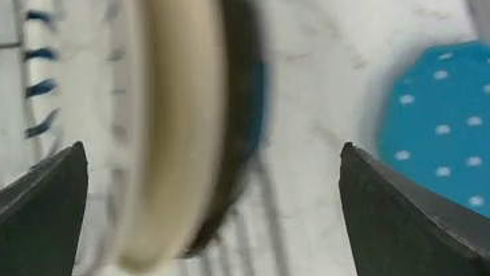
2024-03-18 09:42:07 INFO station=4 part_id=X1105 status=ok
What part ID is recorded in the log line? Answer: X1105
If we only count the gripper's forward direction, how far is the spot at pixel <483, 141> from the fingertips? No need to be exact. Answer: roughly 17 cm
For the spot at pixel <483, 141>, what's the left/right correction for the gripper? No need to be exact. Answer: right by 23 cm
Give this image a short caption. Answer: Blurry close-up from a gripper camera
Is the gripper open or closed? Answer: The gripper is open.
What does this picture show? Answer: A blurry view between two dark gripper fingers shows a pale curved object with a dark edge, a blue item with white dots on the right, and a pale marbled surface.
